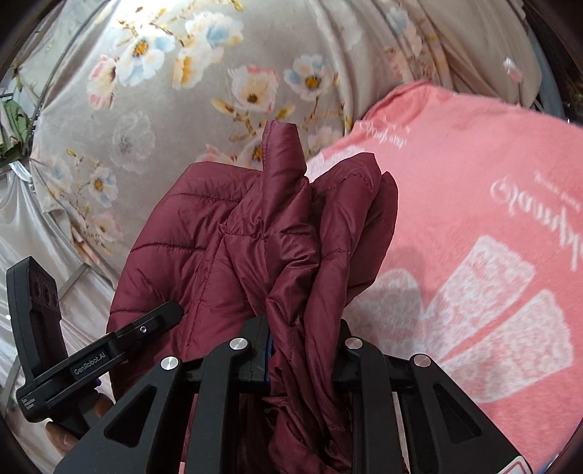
distance from camera to the spot at pixel x=111, y=337 (cm)? Number only.

10.1

What's the length of the vector from the spot at pixel x=395, y=373 to the spot at pixel x=111, y=337 (cm)? Number only.

15.9

From the camera, how far is the spot at pixel x=390, y=68 (cm)? Number only.

57.0

